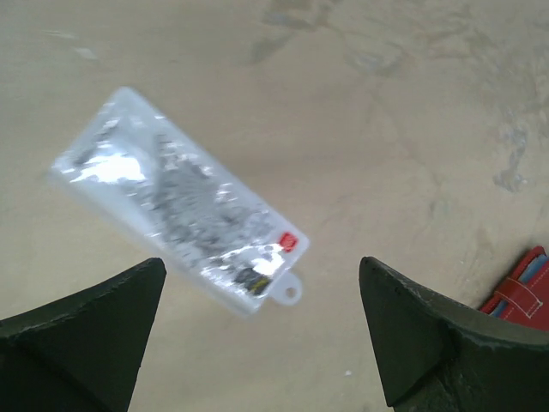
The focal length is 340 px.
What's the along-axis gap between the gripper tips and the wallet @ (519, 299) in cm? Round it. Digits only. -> 5
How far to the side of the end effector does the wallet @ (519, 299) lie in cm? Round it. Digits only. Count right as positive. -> 22
